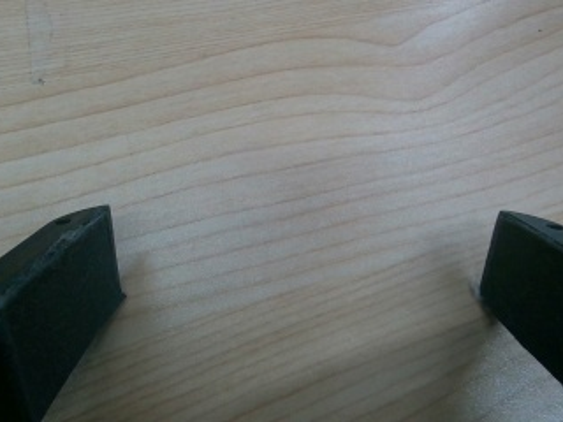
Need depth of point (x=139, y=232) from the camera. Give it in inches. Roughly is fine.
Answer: Depth: 4 inches.
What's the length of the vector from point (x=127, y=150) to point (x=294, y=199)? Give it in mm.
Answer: It comes to 52 millimetres.
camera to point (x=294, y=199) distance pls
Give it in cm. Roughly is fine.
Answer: Somewhere near 11 centimetres.
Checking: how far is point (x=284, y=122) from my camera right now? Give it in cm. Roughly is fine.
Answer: Somewhere near 12 centimetres.
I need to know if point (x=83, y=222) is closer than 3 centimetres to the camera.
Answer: Nope.
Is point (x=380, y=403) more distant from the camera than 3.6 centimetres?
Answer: Yep.
